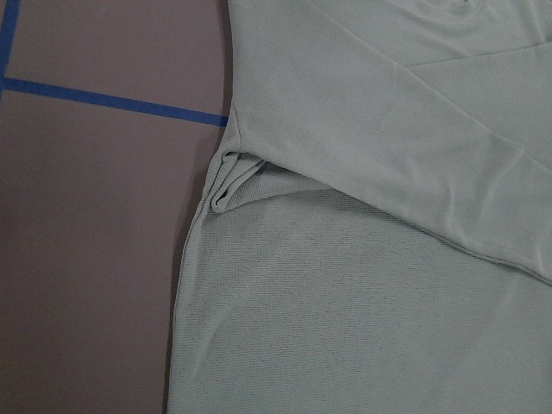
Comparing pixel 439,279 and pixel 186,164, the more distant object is pixel 439,279.
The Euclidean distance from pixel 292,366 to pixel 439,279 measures 17 cm.
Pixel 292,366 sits 34 cm from the camera.
